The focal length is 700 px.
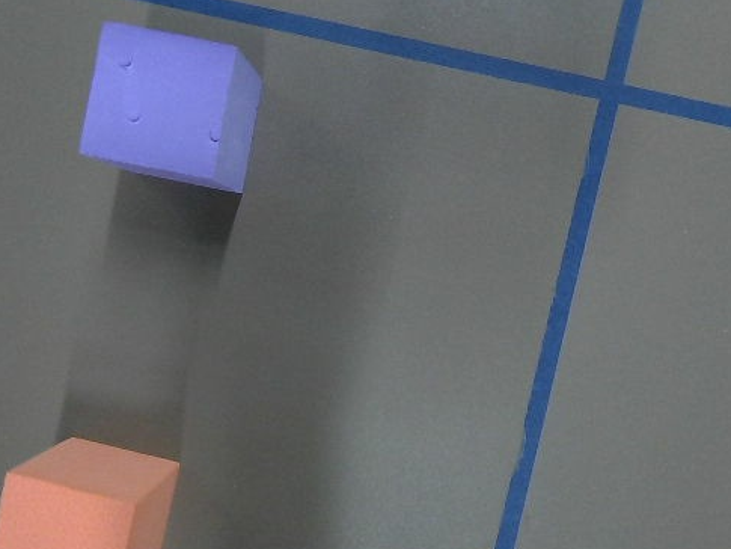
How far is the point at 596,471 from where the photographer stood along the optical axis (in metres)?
0.368

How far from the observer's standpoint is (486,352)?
1.212ft

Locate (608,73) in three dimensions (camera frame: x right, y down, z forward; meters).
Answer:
(0.128, -0.106, 0.365)

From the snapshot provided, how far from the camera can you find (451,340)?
0.370 m

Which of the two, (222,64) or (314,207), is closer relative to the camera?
(222,64)

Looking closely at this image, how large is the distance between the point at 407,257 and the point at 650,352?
138mm

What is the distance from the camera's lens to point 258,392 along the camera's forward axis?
0.374 m

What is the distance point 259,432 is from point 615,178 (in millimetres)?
232

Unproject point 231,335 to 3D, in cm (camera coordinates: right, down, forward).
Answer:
(-7.2, 3.3, 37.4)

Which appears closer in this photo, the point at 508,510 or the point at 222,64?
the point at 222,64

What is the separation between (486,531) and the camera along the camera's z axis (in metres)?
0.371

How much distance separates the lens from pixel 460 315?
1.212ft

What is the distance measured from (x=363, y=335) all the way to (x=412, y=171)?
0.091m

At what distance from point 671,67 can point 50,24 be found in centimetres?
33.0

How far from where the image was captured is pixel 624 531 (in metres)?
0.368

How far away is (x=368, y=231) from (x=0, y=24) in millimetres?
226

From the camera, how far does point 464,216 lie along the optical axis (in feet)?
1.209

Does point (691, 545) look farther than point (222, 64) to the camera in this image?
Yes

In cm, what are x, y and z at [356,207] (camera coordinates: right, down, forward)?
(-0.5, -3.6, 37.0)

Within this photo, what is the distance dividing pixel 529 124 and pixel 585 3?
0.228 ft

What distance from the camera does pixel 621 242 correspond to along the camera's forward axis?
366 millimetres
